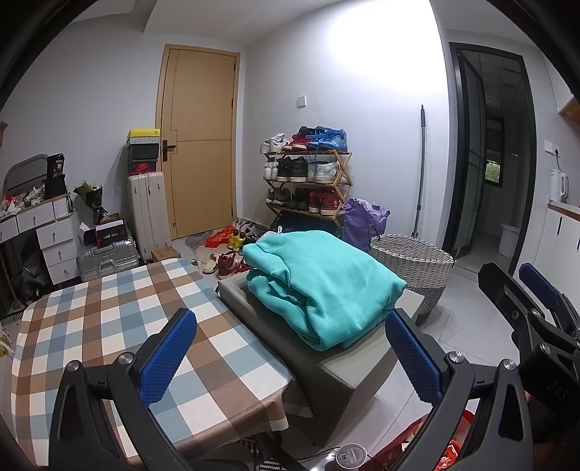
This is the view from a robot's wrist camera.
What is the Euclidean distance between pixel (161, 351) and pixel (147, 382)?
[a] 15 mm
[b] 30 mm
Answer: [a]
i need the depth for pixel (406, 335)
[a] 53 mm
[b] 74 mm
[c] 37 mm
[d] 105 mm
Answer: [b]
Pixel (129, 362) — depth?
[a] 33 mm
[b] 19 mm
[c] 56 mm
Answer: [c]
